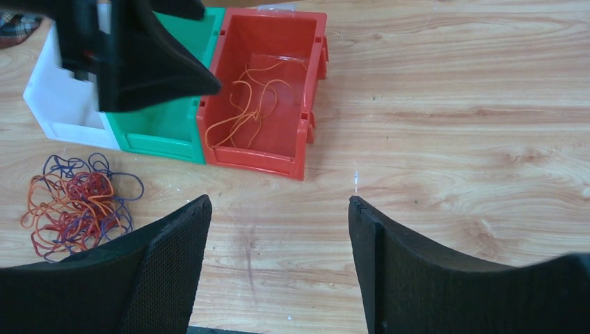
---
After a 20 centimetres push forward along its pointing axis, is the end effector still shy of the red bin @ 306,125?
No
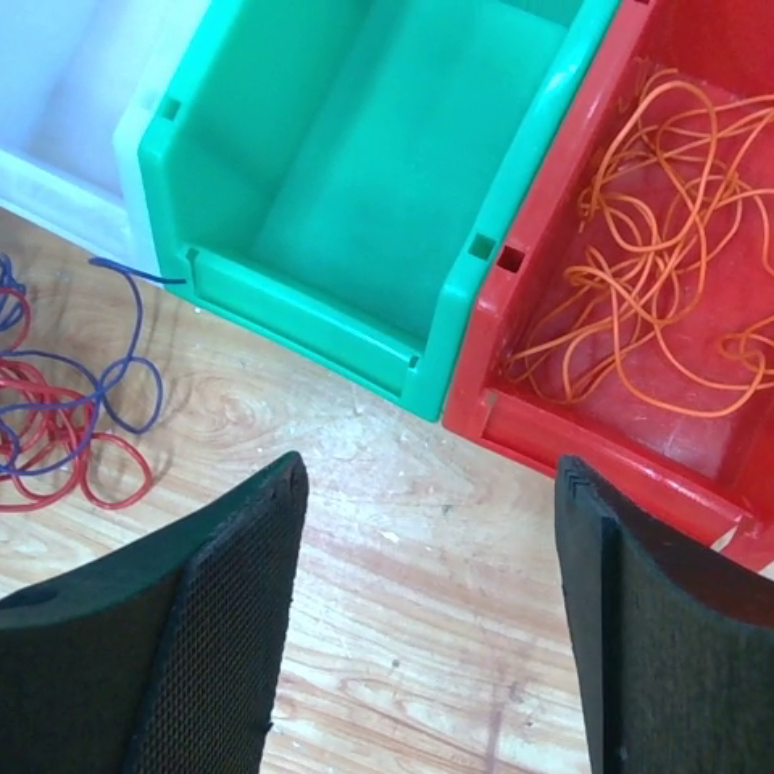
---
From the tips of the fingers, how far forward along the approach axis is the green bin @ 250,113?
Around 16 centimetres
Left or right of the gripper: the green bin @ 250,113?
Left
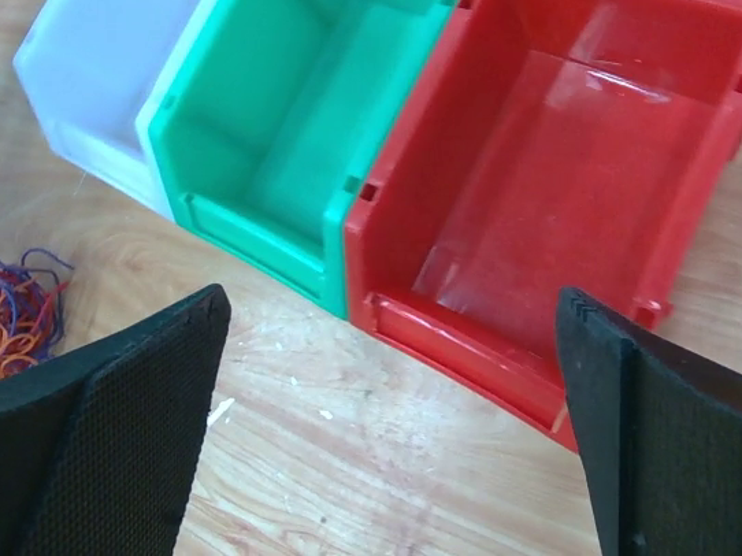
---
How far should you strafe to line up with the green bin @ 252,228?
8 centimetres left
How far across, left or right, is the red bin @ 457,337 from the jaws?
2 centimetres right
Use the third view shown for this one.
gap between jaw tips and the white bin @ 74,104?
Around 31 centimetres
